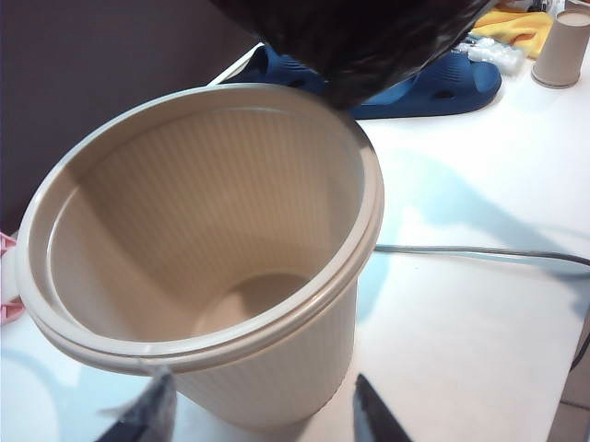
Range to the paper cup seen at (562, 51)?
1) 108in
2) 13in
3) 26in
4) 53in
3
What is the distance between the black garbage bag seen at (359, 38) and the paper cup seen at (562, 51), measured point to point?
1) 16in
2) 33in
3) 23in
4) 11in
3
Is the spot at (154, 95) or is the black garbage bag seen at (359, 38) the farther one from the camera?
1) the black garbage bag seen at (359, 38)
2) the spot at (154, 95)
2
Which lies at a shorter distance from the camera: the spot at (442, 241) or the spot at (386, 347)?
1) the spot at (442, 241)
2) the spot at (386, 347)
2
